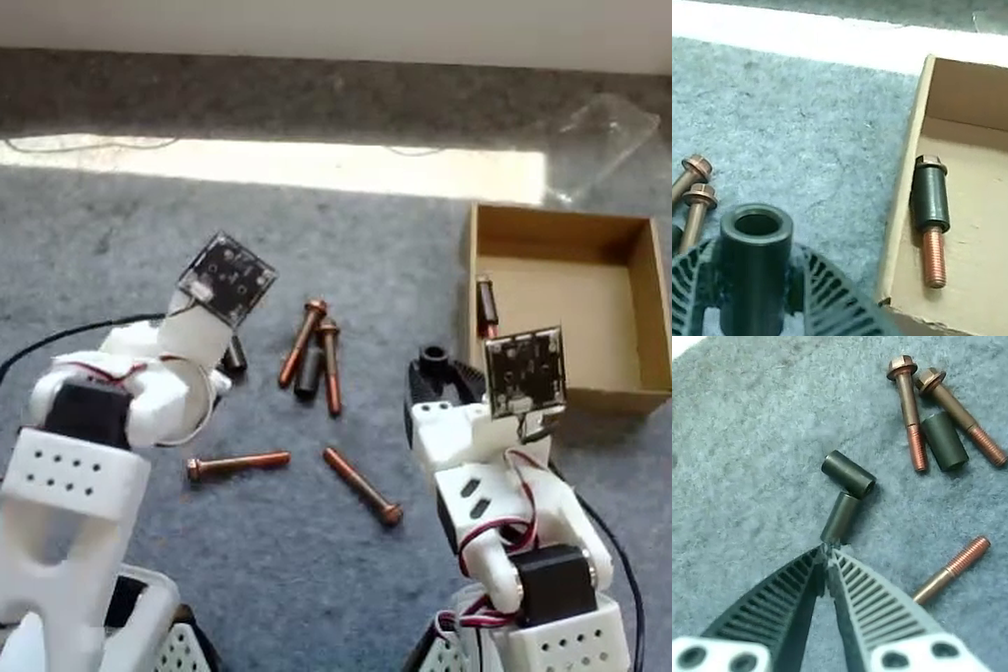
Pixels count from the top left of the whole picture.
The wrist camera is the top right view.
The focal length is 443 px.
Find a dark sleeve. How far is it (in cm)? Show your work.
Position in the image: (754, 298)
Edges: (723, 274), (788, 275)
Size in pixels = √((788 - 723)² + (275 - 274)²) = 65 px
Actual size ≈ 1.7 cm
Depth = focal length × actual size / size in pixels = 443 × 1.7 / 65 = 11.6 cm
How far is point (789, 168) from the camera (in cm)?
27.6
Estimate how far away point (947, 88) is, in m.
0.27
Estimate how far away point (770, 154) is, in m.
0.28
